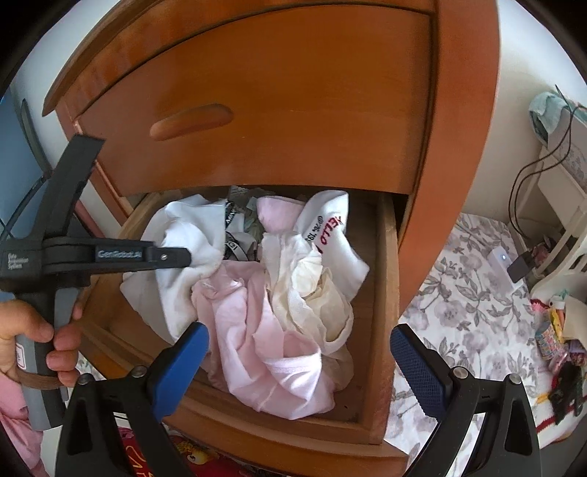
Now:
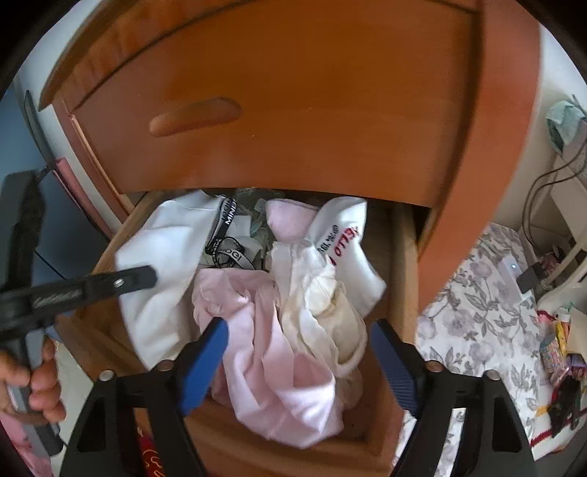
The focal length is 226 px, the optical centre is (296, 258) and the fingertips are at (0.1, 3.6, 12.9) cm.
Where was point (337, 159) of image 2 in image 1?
[317, 154]
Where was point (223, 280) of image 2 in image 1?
[220, 270]
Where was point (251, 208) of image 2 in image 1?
[243, 207]
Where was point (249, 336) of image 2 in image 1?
[242, 316]
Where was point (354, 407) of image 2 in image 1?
[346, 387]
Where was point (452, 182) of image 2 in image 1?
[423, 169]
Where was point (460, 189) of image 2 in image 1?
[431, 174]
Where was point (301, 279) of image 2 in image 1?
[289, 264]
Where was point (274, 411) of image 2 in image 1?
[265, 383]
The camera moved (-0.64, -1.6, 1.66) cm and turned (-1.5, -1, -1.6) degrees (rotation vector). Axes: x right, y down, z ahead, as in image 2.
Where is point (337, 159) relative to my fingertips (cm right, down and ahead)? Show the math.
Same point in image 1: (317, 154)
Lens distortion: small
Without the rotation = (317, 154) rotated by (1.5, 1, 1.6) degrees = (324, 147)
Shift in x = 324 − 337 = -13 px
Pixels from centre = 324 − 296 = 28 px
Depth = (focal length × move right − pixels from centre × move ahead) / shift = (226 × (-0.64) − 28 × 1.66) / (-13) = (-144.64 − 46.48) / (-13) = -191.12 / (-13) = 14.7 cm
Right of the camera ≈ 2.9 cm
Down from the camera ≈ -7.1 cm
Offset = (right, down, depth) − fingertips = (2.9, -7.1, 14.7) − (0.1, 3.6, 12.9) = (2.8, -10.7, 1.8) cm
Is that point where the fingertips would close? no
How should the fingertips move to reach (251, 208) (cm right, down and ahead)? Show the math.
Same point in image 1: (243, 207)
Lens distortion: small
Without the rotation = (243, 207) rotated by (1.5, 1, 1.6) degrees = (248, 200)
Shift in y = 200 − 208 = -8 px, too small to triangulate
Depth by eye ≈ 25.8 cm
Right of the camera ≈ -5.4 cm
Down from the camera ≈ -5.8 cm
Offset = (right, down, depth) − fingertips = (-5.4, -5.8, 25.8) − (0.1, 3.6, 12.9) = (-5.5, -9.4, 12.9) cm
Is that point where the fingertips would close? no
